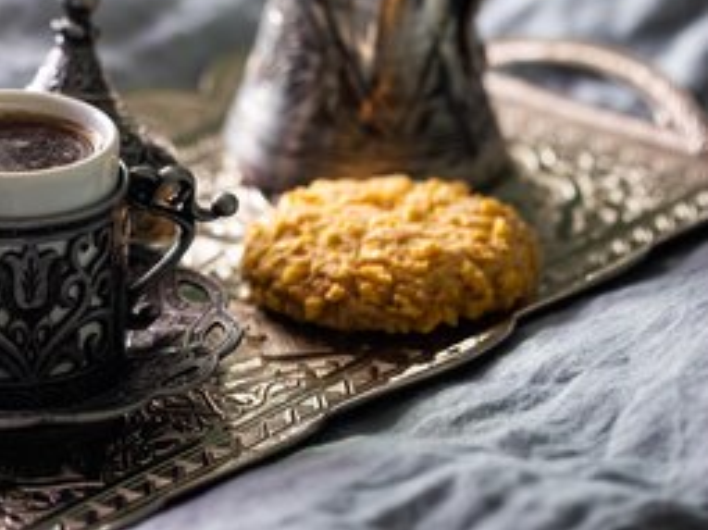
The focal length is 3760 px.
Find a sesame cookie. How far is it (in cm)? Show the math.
Position in the image: (390, 256)
Edge pixels: (242, 256), (537, 256)
Size in pixels = 537 − 242 = 295 px
Physical size ≈ 7.5 cm
Distance = focal length × physical size / size in pixels = 3760 × 7.5 / 295 = 95.6 cm
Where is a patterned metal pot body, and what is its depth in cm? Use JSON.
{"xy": [367, 23], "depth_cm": 103.3}
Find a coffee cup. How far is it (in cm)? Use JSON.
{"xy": [18, 248], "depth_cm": 87.8}
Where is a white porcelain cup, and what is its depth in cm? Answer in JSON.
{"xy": [6, 181], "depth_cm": 87.6}
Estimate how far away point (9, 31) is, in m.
1.146
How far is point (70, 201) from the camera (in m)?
0.882
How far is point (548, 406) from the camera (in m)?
0.912
